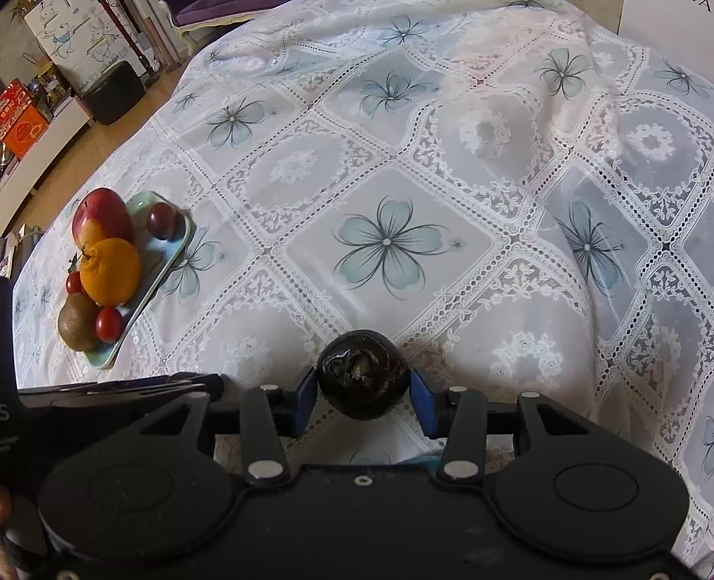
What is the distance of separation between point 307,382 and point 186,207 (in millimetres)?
279

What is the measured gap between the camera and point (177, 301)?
0.847 ft

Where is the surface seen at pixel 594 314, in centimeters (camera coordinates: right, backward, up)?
(16.7, -20.2, -1.5)

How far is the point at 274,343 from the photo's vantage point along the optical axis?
0.22 meters

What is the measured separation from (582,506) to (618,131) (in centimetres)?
27.7

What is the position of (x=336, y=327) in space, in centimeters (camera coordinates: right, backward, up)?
(-1.9, -21.3, -2.2)

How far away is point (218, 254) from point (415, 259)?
0.534 ft

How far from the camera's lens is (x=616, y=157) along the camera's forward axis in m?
0.19

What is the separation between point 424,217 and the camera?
238 mm

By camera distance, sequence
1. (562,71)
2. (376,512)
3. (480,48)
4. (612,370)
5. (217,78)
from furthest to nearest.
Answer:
(217,78) > (480,48) > (562,71) > (612,370) > (376,512)

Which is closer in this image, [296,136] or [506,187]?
[506,187]

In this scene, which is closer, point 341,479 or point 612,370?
point 341,479

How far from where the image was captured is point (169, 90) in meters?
1.45

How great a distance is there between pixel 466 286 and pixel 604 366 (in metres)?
0.12

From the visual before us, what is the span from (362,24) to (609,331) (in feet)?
1.59

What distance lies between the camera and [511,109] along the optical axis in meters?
0.22

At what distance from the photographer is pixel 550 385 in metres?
0.17

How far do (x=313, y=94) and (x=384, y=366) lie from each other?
0.31 meters

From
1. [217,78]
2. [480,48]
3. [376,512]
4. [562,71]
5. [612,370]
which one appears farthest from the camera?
[217,78]

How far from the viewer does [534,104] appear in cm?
22.5

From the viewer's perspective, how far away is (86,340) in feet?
0.79

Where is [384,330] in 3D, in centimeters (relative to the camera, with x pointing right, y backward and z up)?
(1.2, -20.6, -2.3)

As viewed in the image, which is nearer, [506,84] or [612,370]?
[612,370]
